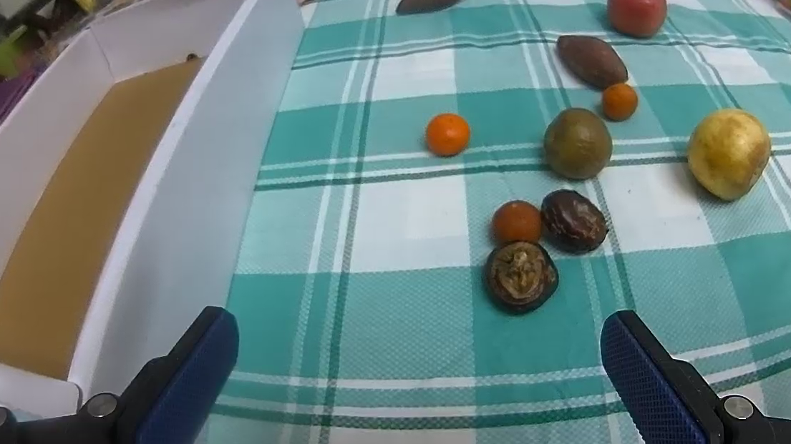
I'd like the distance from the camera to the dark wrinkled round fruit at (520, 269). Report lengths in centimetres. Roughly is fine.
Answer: 23 cm
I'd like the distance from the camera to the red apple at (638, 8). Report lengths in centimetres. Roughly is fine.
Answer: 39 cm
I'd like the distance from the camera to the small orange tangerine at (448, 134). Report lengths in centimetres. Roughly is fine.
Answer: 32 cm
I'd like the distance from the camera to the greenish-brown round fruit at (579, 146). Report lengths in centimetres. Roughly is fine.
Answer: 28 cm
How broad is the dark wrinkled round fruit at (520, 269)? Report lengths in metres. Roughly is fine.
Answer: 0.04 m
